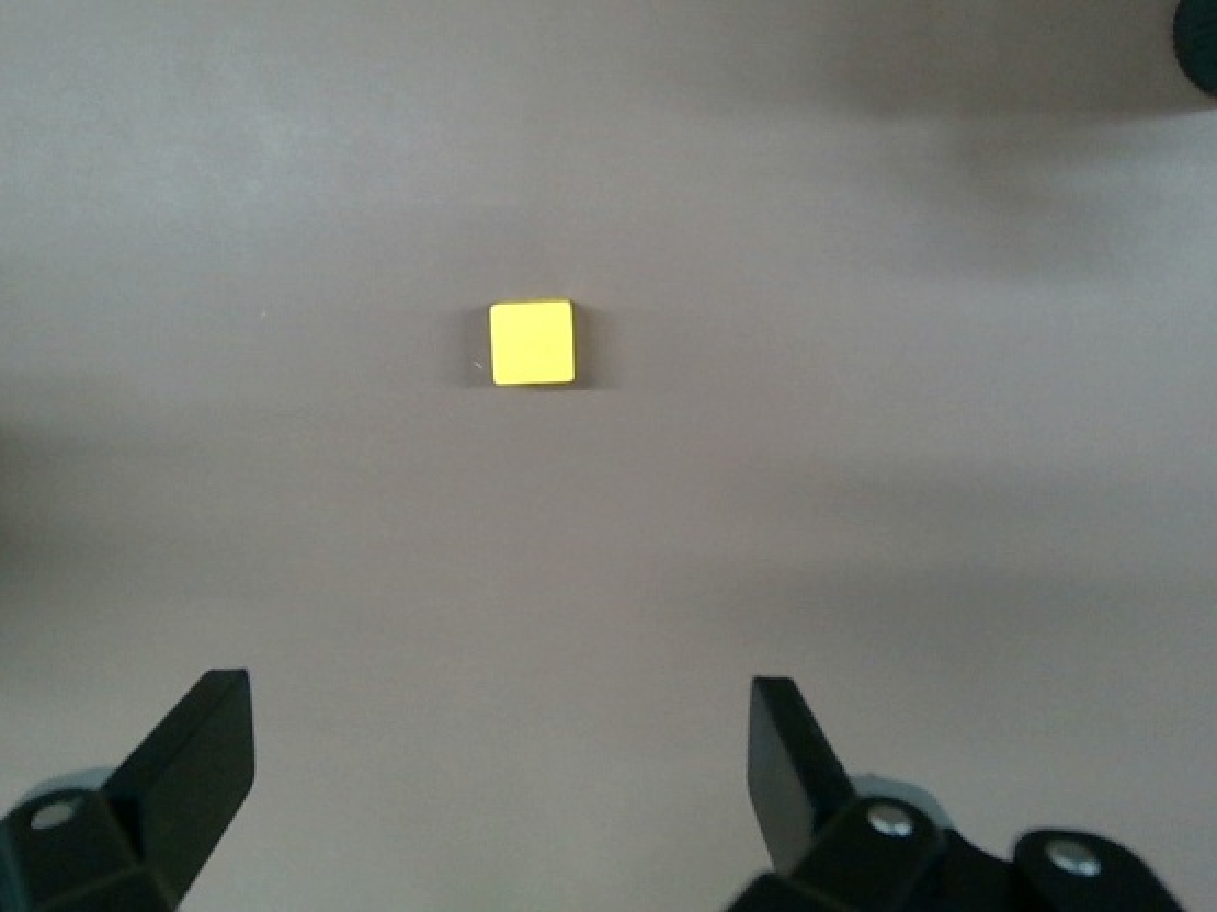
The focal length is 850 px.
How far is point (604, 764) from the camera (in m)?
0.616
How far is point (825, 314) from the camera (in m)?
0.563
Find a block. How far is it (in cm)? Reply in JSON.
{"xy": [531, 332], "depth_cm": 51.7}
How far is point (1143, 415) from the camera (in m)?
0.563
